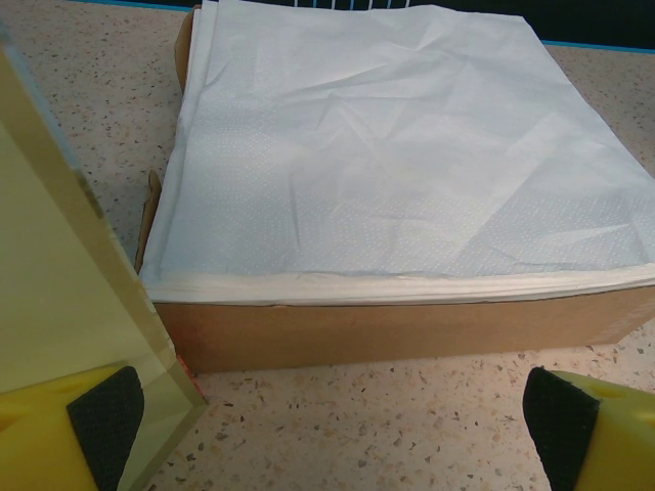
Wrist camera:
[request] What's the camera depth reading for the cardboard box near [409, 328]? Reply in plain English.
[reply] The depth of the cardboard box near [409, 328] is 5.8 inches.
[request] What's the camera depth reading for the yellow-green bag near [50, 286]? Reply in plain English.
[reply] The depth of the yellow-green bag near [50, 286] is 2.7 inches.
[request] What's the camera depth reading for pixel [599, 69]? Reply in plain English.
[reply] The depth of pixel [599, 69] is 14.6 inches.
